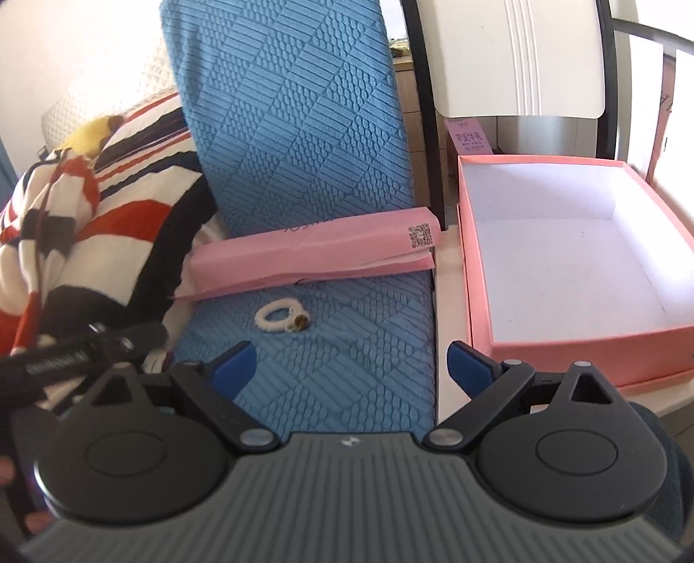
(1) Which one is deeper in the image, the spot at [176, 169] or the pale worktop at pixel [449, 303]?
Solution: The spot at [176, 169] is the more distant one.
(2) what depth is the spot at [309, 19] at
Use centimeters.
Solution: Estimated at 35.0 cm.
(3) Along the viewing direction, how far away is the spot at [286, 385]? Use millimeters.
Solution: 356 mm, roughly.
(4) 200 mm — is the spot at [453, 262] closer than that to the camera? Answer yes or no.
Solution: No
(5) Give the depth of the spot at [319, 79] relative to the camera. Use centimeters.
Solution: Looks like 40.9 cm.
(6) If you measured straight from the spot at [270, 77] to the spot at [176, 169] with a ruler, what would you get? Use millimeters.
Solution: It's about 275 mm.
